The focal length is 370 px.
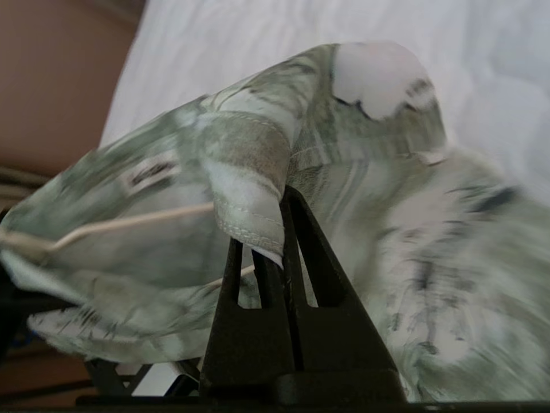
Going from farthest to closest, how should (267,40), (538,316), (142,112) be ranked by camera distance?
(142,112)
(267,40)
(538,316)

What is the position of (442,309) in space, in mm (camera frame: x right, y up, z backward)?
(130, -81, -300)

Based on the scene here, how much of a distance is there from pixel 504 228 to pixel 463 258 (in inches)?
1.49

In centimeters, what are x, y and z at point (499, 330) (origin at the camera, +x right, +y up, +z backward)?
(15.7, -8.7, -27.2)

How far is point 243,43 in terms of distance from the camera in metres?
0.586

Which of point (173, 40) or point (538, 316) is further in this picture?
point (173, 40)

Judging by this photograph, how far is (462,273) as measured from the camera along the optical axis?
0.304 m

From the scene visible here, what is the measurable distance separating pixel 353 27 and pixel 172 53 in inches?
16.48

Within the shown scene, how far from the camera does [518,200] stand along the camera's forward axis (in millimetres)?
304

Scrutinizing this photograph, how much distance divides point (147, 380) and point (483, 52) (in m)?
0.614

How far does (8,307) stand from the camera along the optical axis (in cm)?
24.3

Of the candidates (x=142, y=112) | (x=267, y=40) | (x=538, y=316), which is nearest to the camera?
(x=538, y=316)

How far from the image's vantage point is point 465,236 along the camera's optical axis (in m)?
0.312

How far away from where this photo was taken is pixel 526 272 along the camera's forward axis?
0.925 feet

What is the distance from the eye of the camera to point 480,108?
33.7cm

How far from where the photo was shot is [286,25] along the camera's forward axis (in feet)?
1.730

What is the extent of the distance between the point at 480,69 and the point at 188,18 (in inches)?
21.99

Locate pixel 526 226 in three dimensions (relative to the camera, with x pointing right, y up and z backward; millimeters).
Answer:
(191, -15, -297)

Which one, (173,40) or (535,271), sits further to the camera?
(173,40)

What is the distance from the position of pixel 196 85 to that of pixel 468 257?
1.739ft

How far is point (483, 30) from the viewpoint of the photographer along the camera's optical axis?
0.347 m

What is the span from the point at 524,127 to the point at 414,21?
0.530 feet

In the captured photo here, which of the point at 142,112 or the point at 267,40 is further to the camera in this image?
the point at 142,112
